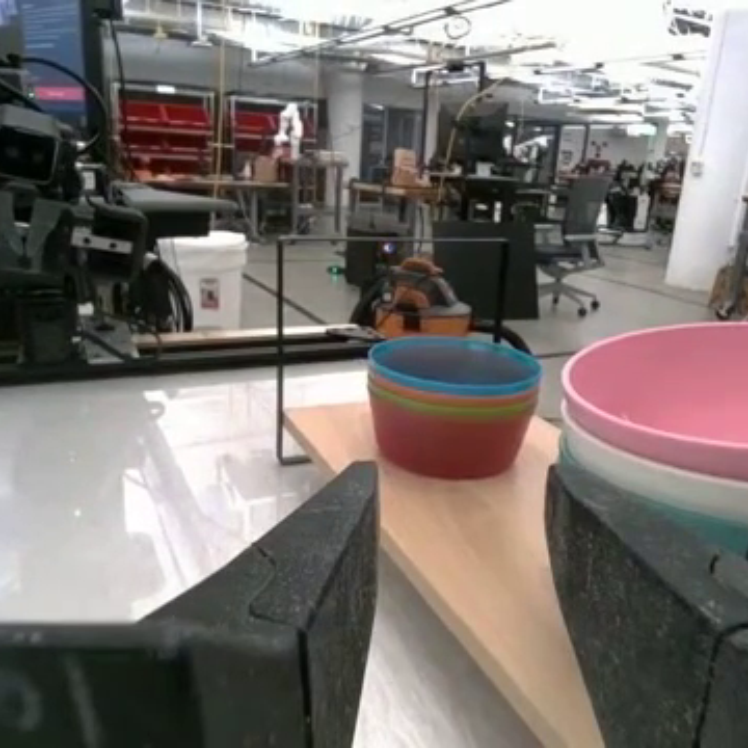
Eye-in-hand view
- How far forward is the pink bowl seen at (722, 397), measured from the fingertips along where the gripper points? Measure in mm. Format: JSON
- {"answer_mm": 208}
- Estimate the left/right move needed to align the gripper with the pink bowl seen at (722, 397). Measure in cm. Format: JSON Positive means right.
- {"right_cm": 14.6}
